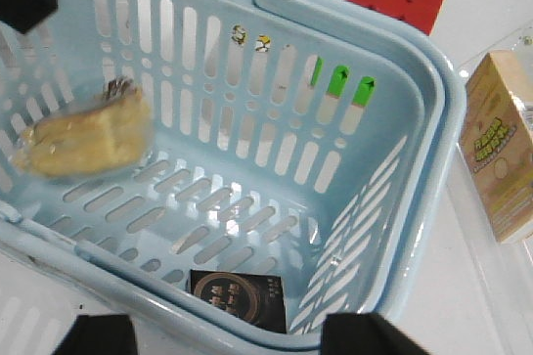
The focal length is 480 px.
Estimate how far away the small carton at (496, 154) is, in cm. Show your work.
Actual span: about 16.8 cm
Endpoints: (496, 51), (496, 238)
Span in the image = 238 - 51 = 187 px
Distance from the camera = focal length * actual span / span in the image = 480 * 16.8 / 187 = 43.1 cm
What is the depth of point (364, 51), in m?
0.31
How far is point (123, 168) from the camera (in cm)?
44.9
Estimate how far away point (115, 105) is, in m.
0.39
